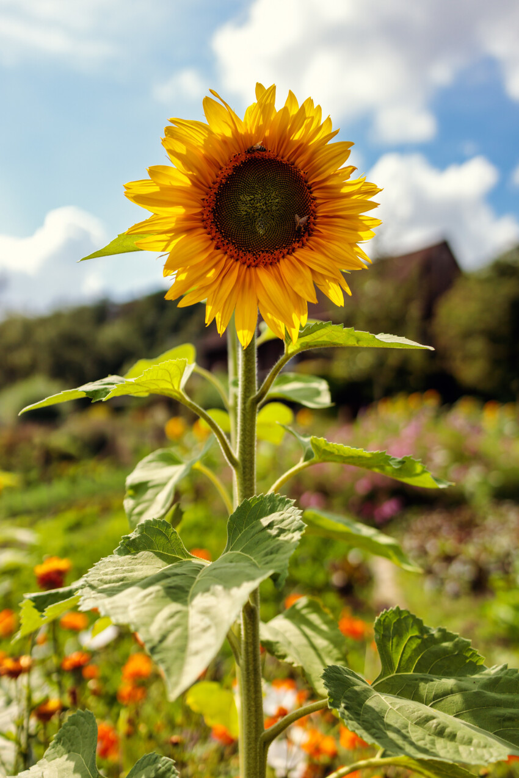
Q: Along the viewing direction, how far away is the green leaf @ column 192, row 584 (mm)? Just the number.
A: 462
